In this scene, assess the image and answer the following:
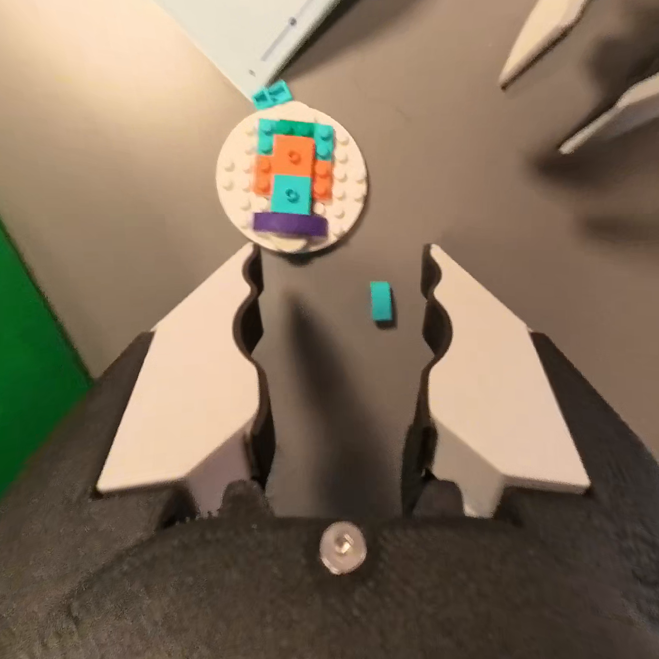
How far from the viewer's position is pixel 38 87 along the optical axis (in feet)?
0.510

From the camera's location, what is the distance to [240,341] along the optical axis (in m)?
0.093

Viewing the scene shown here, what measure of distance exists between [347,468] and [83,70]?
0.675 feet

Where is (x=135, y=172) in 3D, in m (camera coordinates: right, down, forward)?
(-0.083, -0.069, 0.161)

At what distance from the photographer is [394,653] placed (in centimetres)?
4.6

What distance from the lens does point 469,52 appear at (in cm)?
15.9

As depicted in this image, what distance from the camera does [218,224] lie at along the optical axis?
0.165 m

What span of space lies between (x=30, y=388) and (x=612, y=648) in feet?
0.510

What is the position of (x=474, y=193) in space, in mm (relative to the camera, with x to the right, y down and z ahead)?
(67, -64, 167)

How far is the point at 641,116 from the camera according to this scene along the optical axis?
12.2 centimetres

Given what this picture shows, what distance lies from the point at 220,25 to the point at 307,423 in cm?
17.5

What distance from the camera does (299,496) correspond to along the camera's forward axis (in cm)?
17.9

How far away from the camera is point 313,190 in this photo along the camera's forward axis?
0.520 feet

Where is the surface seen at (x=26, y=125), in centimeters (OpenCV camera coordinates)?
(-12.6, -8.6, 15.7)

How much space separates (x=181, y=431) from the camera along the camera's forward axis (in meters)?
0.073

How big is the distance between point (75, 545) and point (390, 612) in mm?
44

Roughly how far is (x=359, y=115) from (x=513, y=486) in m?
0.157
